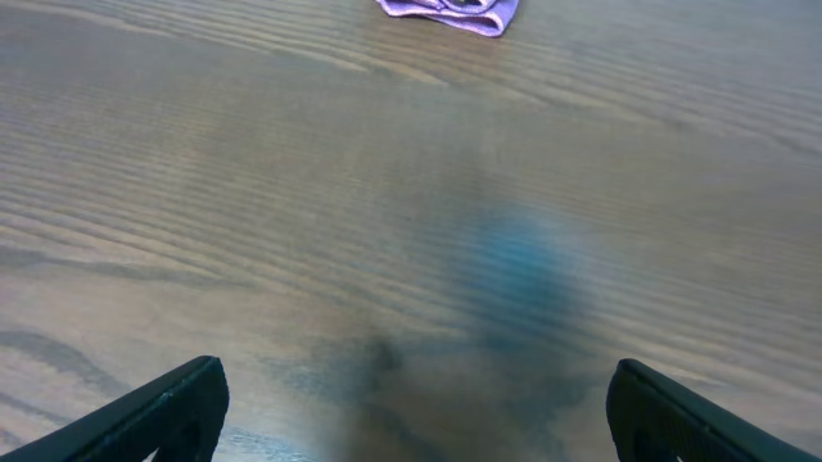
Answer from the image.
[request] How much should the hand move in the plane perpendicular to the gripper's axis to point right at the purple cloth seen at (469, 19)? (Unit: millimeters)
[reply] Getting the TCP in line with the purple cloth takes 45 mm right and 79 mm up.
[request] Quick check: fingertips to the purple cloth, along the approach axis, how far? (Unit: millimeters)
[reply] The approach depth from the fingertips to the purple cloth is about 307 mm.
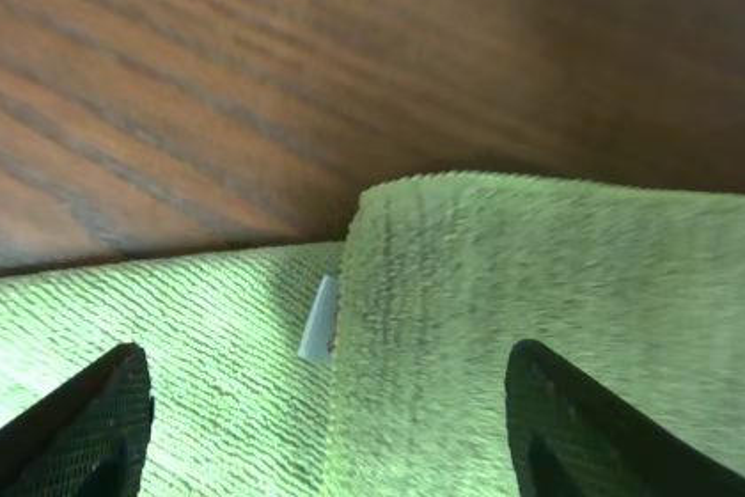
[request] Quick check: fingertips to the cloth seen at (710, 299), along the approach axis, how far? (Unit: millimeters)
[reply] The approach depth from the fingertips to the cloth seen at (710, 299) is about 64 mm.
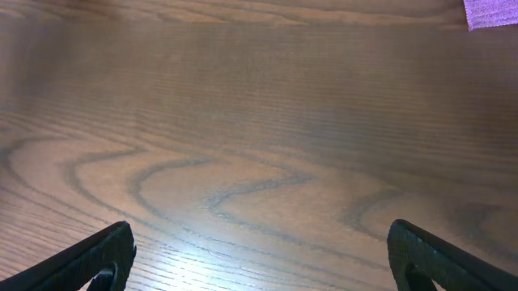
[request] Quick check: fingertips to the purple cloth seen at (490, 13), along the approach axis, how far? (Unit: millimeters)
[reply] The approach depth from the fingertips to the purple cloth is about 217 mm.
